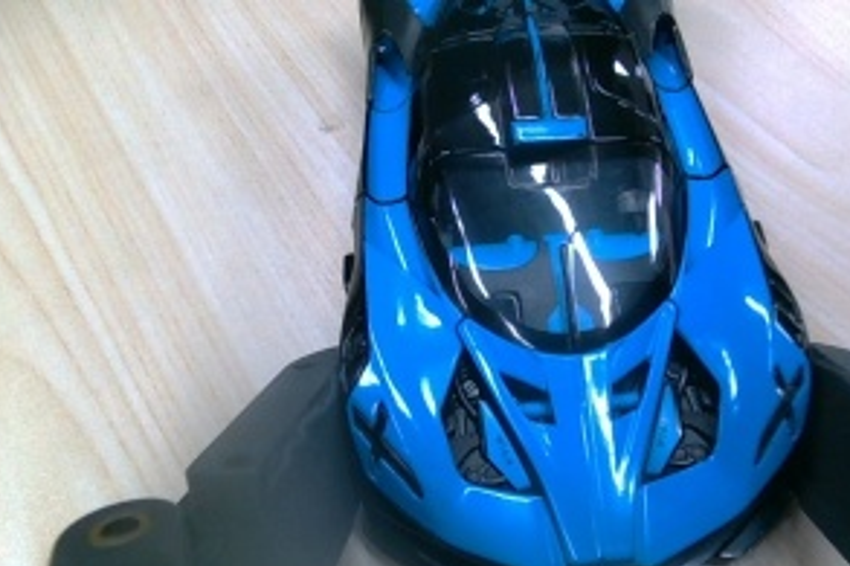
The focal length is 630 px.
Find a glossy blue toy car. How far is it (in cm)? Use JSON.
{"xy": [575, 361], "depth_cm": 8.9}
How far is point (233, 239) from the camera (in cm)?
13.1
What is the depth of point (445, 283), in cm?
9.4
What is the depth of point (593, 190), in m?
0.097
